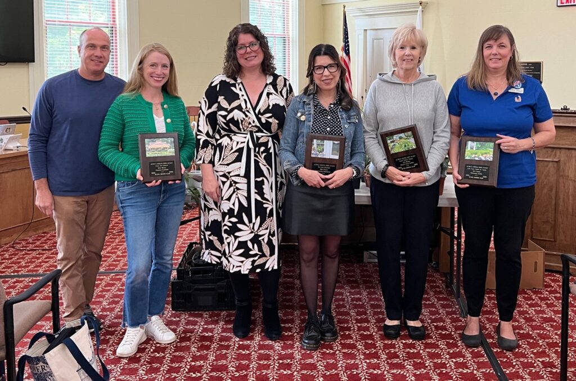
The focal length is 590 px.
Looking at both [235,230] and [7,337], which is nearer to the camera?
[7,337]

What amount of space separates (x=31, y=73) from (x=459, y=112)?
5104mm

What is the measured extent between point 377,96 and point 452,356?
1.36 m

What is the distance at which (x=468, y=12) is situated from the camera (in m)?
7.89

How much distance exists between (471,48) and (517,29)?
70 cm

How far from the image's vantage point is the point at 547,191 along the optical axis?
4305 millimetres

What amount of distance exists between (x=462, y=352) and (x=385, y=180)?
3.14 ft

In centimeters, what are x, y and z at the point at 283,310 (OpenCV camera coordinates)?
(-3, 74, 363)

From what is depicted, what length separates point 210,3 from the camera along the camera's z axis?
782cm

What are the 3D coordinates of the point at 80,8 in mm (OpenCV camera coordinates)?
(-2439, -2139, 6898)

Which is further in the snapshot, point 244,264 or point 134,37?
point 134,37

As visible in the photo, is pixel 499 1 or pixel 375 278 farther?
pixel 499 1

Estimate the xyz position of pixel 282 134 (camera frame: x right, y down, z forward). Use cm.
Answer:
(-3, -29, 298)

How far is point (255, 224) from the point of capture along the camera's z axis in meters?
3.02

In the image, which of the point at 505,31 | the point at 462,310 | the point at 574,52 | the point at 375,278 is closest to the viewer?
the point at 505,31

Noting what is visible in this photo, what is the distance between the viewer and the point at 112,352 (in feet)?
9.91

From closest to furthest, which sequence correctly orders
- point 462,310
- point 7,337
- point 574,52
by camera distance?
point 7,337 → point 462,310 → point 574,52

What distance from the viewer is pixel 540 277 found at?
4008 millimetres

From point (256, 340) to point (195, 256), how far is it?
85 cm

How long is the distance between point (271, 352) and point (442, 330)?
99cm

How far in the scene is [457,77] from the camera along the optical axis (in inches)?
316

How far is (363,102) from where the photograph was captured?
30.5 feet

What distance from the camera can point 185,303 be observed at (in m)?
3.63
